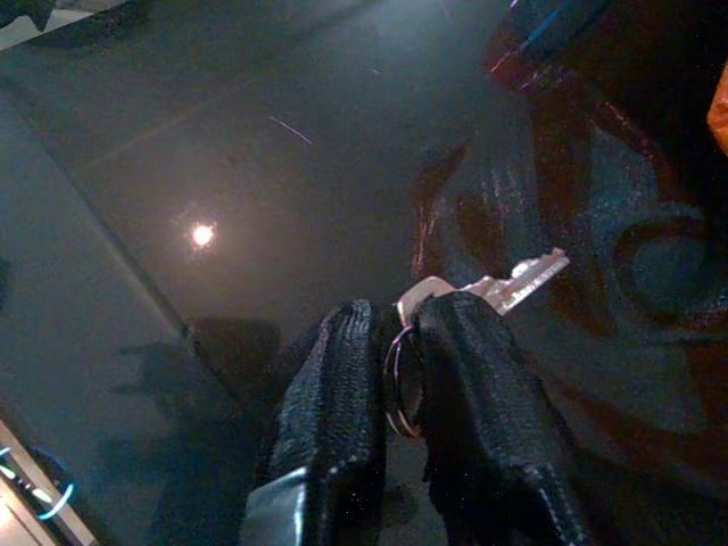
Q1. Along the viewing direction, how far away is the silver key located at column 501, row 287?
(A) 20 centimeters (B) 9 centimeters (C) 14 centimeters
A1. C

Q2. Tell me how far into the scene pixel column 463, row 307 sits, measured from the camera.
(A) 4 centimeters (B) 8 centimeters
A2. B

Q3. Using depth, how far is the silver key located at column 501, row 287 from pixel column 495, row 336?
(A) 6 centimeters (B) 3 centimeters
A3. A

